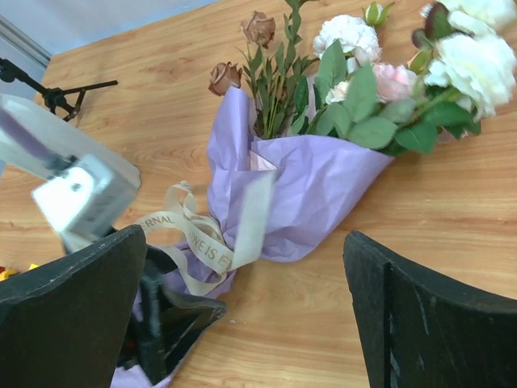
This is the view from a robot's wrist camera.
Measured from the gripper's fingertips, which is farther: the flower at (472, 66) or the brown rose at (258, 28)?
brown rose

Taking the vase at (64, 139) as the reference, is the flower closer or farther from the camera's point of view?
closer

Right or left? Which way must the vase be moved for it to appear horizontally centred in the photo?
right

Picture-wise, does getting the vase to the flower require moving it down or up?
up

